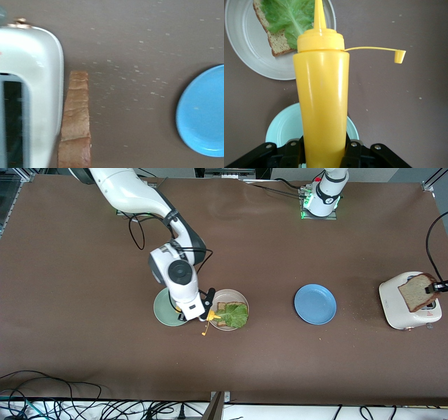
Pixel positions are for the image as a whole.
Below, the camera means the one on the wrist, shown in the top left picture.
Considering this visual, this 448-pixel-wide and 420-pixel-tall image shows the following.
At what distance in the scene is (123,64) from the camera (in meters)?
0.434

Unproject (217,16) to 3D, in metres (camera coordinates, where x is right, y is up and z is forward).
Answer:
(0.197, 0.126, 0.436)

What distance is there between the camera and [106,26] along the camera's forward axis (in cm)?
41.2

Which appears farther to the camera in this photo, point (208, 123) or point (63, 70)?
point (208, 123)

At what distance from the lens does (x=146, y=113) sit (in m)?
0.465

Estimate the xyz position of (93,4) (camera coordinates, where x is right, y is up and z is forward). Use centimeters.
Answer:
(-3.4, 14.3, 40.0)

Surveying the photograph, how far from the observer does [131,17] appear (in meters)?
0.415

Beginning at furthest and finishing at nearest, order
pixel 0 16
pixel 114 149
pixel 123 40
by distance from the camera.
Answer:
pixel 114 149 → pixel 123 40 → pixel 0 16

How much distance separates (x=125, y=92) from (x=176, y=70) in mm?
110

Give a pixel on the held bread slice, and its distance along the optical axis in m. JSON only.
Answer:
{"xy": [75, 138], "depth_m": 0.130}

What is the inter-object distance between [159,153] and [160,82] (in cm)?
16.2

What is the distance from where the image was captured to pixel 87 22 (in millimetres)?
406

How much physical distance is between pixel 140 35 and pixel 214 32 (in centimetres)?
14.2

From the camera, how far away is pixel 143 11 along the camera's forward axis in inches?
16.35

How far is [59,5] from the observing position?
0.392m

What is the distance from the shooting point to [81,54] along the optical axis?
0.418 metres

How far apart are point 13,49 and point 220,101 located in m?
0.412

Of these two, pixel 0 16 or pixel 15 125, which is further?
pixel 15 125
